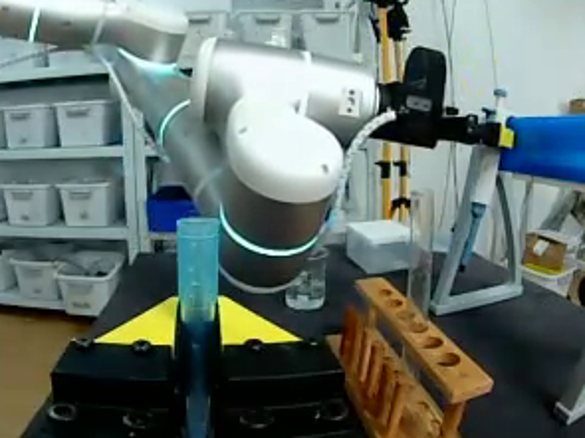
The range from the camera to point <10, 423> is 1.1 metres.
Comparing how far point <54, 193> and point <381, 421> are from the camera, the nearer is point <381, 421>.
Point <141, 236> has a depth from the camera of 2.0 metres.
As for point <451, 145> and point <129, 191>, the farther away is point <451, 145>.
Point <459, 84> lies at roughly 2.7 metres from the camera.
